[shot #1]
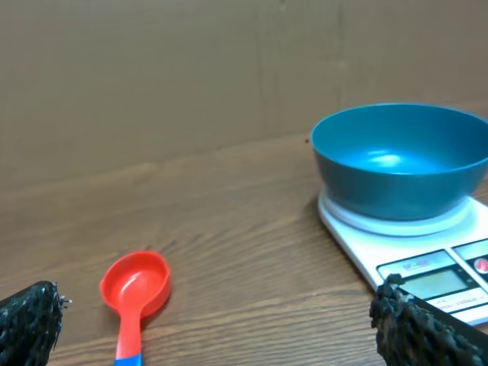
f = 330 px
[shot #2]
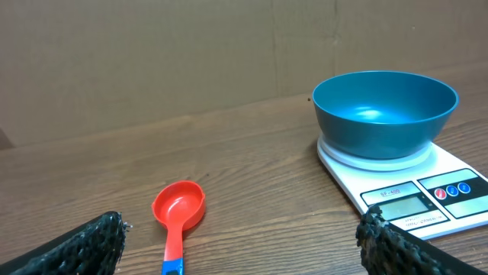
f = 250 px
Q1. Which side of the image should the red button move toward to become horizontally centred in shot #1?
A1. left

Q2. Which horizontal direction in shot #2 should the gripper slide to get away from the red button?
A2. left

